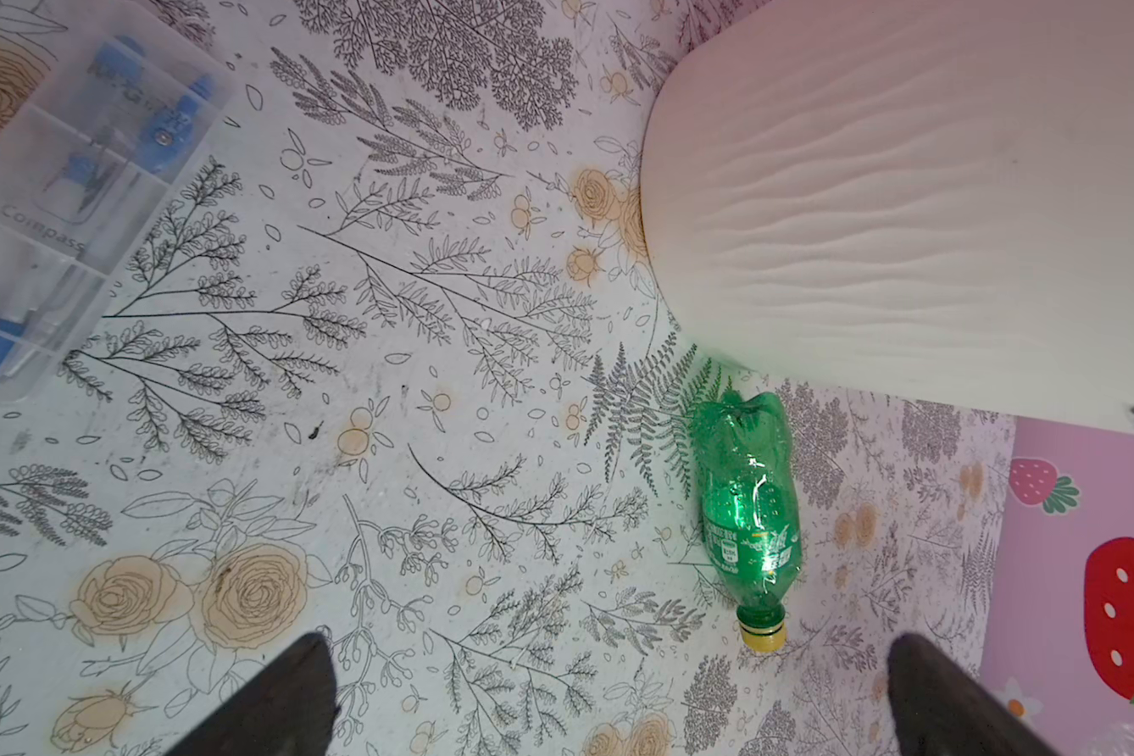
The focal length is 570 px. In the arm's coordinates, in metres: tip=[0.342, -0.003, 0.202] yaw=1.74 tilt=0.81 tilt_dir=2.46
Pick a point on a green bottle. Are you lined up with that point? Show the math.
Green bottle: pixel (738, 431)
Where the gripper would land if lowered straight down: (328, 480)
Gap right in the image: about 0.219 m
Gap up in the image: about 0.006 m
Image right, in the arm's axes = (cos(yaw), sin(yaw)) = (cos(1.74), sin(1.74)) = (-0.168, 0.986)
Image up, in the arm's axes = (-sin(yaw), cos(yaw)) = (-0.986, -0.168)
Move = gap right * image right + gap up * image up = 0.219 * (-0.168, 0.986) + 0.006 * (-0.986, -0.168) = (-0.043, 0.215) m
Goal = tip + move = (0.342, -0.003) + (-0.043, 0.215) = (0.299, 0.212) m
Distance to move = sqrt((-0.043)^2 + 0.215^2) = 0.219 m
Lined up (within 0.02 m)? 0.219 >= 0.02, so no
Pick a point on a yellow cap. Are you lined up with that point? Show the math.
Yellow cap: pixel (767, 640)
Where the gripper would land if lowered straight down: (328, 480)
Gap right in the image: about 0.261 m
Gap up in the image: about -0.127 m
Image right, in the arm's axes = (cos(yaw), sin(yaw)) = (cos(1.74), sin(1.74)) = (-0.168, 0.986)
Image up, in the arm's axes = (-sin(yaw), cos(yaw)) = (-0.986, -0.168)
Move = gap right * image right + gap up * image up = 0.261 * (-0.168, 0.986) + (-0.127) * (-0.986, -0.168) = (0.081, 0.279) m
Goal = tip + move = (0.342, -0.003) + (0.081, 0.279) = (0.423, 0.276) m
Distance to move = sqrt(0.081^2 + 0.279^2) = 0.291 m
Lined up (within 0.02 m)? 0.291 >= 0.02, so no
